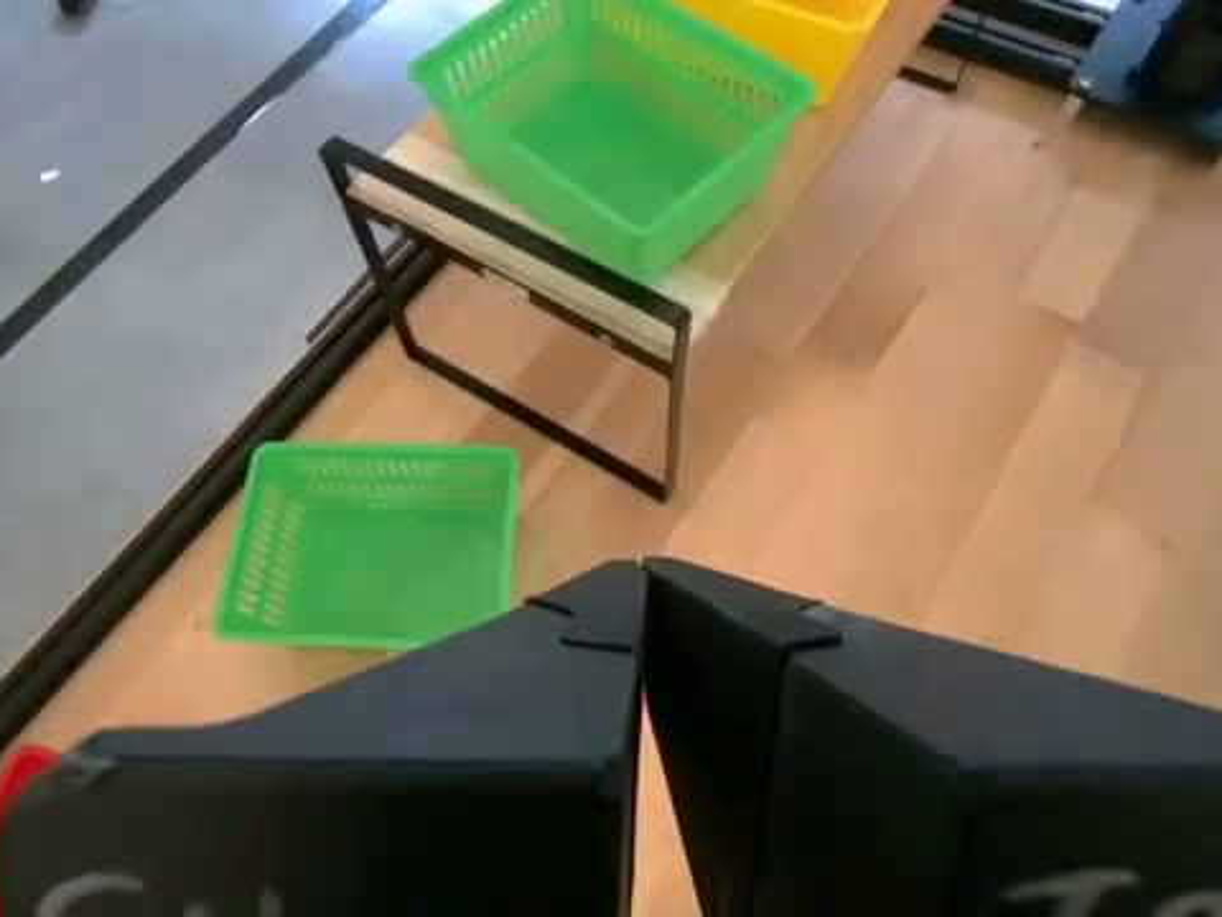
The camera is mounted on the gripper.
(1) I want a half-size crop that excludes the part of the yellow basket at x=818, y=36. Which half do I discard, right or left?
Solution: right
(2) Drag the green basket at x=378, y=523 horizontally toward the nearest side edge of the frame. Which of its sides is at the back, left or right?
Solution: right
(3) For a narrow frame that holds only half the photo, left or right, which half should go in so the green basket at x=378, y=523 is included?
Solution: left
